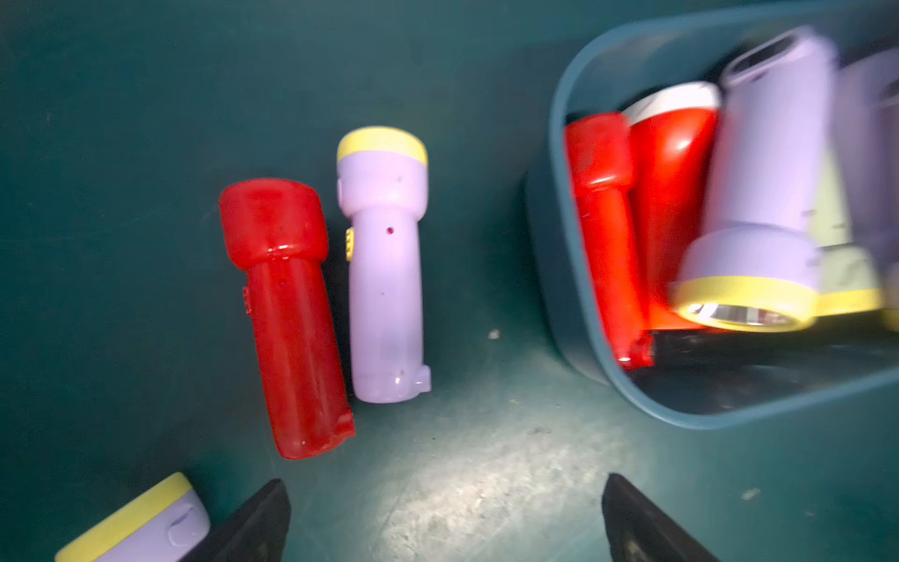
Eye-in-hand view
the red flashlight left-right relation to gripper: left
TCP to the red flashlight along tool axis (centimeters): 6
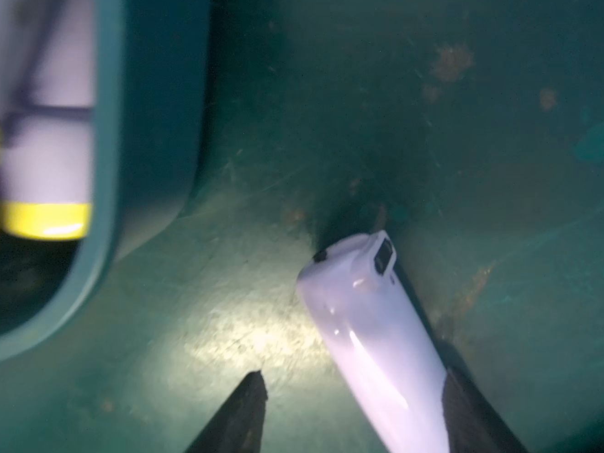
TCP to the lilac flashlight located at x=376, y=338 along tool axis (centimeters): 2
